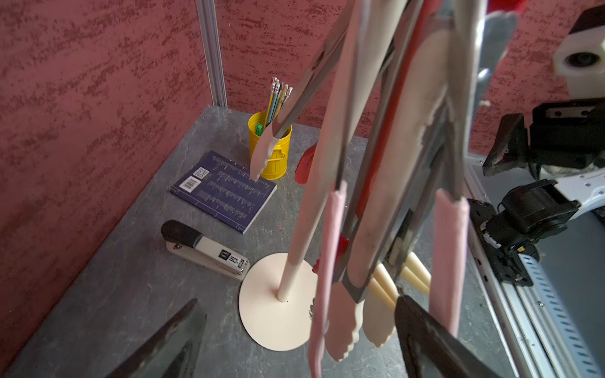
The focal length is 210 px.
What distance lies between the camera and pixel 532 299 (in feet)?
1.357

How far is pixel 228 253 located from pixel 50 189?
242 millimetres

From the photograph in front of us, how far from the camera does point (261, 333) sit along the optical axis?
0.316 meters

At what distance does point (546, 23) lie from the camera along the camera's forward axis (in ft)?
1.517

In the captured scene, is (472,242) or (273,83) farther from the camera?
(472,242)

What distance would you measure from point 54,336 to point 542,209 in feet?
2.560

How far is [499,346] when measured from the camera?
1.169ft

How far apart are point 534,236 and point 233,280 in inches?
21.97

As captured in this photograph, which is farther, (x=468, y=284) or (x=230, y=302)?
(x=468, y=284)

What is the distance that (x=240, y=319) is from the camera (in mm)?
327

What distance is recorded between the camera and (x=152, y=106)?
423 millimetres

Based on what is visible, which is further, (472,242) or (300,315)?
(472,242)

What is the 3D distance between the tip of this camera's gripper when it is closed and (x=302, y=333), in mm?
278

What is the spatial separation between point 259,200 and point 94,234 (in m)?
0.280

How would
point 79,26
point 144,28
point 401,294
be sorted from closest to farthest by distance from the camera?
point 401,294, point 79,26, point 144,28

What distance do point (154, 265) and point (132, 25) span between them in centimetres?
37.2

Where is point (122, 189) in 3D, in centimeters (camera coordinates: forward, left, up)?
(39.1, 32.9, -0.3)

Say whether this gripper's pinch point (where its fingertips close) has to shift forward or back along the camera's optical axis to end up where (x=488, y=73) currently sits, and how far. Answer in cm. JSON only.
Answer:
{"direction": "back", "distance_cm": 3.4}

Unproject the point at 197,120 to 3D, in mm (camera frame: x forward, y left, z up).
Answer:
(601, 292, 178)

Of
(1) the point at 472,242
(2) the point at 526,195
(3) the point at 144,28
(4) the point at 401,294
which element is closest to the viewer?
(4) the point at 401,294

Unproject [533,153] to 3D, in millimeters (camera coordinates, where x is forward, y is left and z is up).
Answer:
(271, -300, 41)

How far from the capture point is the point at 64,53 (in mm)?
262

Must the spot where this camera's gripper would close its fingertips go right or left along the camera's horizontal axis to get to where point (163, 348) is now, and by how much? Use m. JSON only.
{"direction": "left", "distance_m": 0.044}

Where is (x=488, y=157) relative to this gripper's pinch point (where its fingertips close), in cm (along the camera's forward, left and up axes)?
(16.0, -22.7, 8.5)

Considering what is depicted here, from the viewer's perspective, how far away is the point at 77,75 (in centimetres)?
28.1

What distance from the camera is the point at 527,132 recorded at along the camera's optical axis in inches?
10.52

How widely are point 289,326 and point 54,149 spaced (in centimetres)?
39.2
